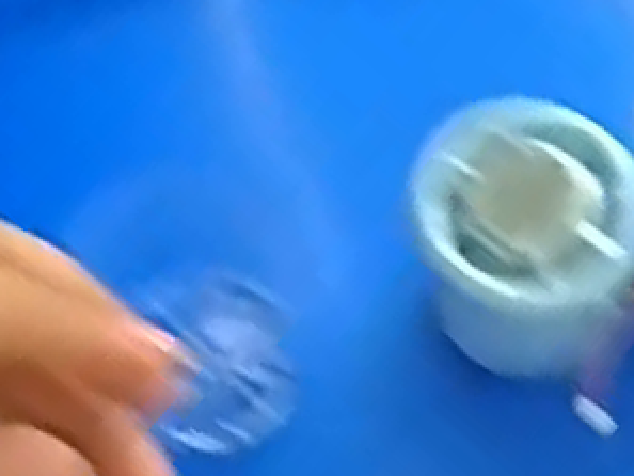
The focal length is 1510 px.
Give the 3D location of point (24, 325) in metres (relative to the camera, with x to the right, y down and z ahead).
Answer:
(-0.047, 0.014, 0.247)

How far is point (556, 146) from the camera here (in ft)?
1.260

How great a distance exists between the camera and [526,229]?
0.372 metres

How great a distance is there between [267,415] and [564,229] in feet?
0.317

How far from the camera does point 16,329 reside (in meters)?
0.246

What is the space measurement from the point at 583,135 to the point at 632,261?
36 mm

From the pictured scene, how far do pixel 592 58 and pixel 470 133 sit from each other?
0.134m

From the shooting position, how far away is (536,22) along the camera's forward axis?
19.99 inches

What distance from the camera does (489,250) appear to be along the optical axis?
372mm

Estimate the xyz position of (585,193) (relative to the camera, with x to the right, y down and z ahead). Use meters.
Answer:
(0.067, -0.011, 0.376)

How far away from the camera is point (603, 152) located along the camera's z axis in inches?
14.97

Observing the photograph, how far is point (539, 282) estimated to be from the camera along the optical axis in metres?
0.368

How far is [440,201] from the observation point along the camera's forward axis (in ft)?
1.250

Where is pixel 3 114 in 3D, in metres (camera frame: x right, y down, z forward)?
(-0.100, -0.040, 0.493)

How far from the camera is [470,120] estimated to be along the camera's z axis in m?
0.393
